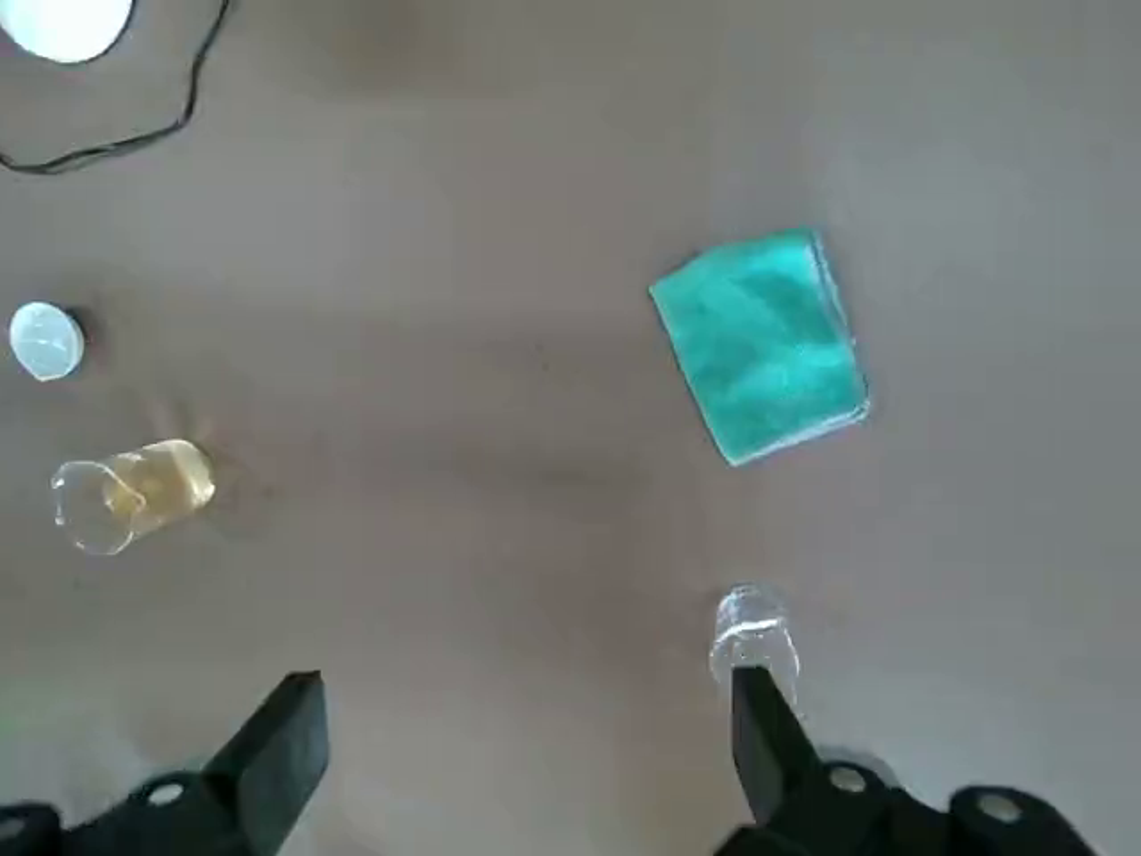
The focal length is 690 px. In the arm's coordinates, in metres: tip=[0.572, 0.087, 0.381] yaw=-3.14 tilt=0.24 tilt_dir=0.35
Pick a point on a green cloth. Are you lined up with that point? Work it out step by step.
Green cloth: pixel (751, 312)
Going straight down, the gripper lands at: (676, 406)
Gap right in the picture: about 0.051 m
Gap up in the picture: about 0.070 m
Picture right, in the arm's axes = (cos(yaw), sin(yaw)) = (cos(-3.14), sin(-3.14)) = (-1.000, -0.002)
Picture up, in the arm's axes = (-sin(yaw), cos(yaw)) = (0.002, -1.000)
Move = gap right * picture right + gap up * picture up = 0.051 * (-1.000, -0.002) + 0.070 * (0.002, -1.000) = (-0.051, -0.070) m
Target = tip + move = (0.572, 0.087) + (-0.051, -0.070) = (0.521, 0.017) m
Length of the move = sqrt((-0.051)^2 + (-0.070)^2) = 0.087 m
Lined up (within 0.02 m)? 0.087 >= 0.02, so no
